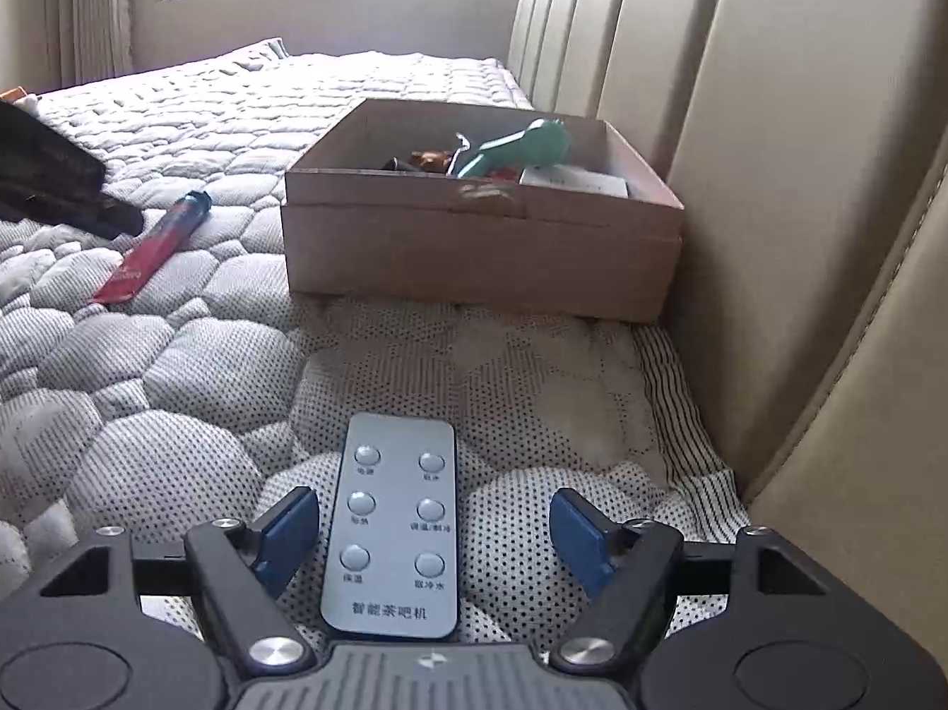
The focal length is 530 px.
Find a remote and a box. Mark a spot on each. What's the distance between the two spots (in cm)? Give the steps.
Remote: at (397, 532), depth ≈ 14.5 cm
Box: at (482, 243), depth ≈ 25.1 cm
Difference in the image plane ≈ 11.3 cm
Depth difference = 25.1 - 14.5 = 10.6 cm
Distance = √(difference in the image plane² + depth difference²) = √(11.3² + 10.6²) = 15.5 cm
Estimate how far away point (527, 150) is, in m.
0.33
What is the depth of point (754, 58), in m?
0.18
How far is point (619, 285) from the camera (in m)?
0.26
